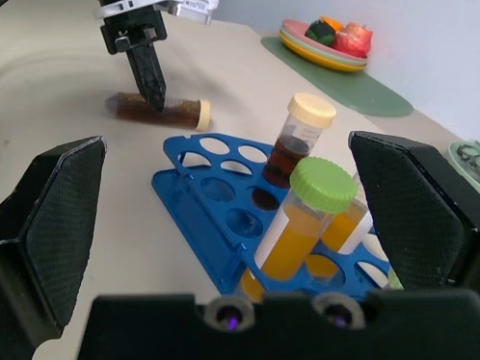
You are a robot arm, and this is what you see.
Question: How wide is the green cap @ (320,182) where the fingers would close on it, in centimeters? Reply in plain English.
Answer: The green cap @ (320,182) is roughly 3 cm across.

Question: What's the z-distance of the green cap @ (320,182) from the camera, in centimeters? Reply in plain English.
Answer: The green cap @ (320,182) lies at roughly 20 cm from the camera.

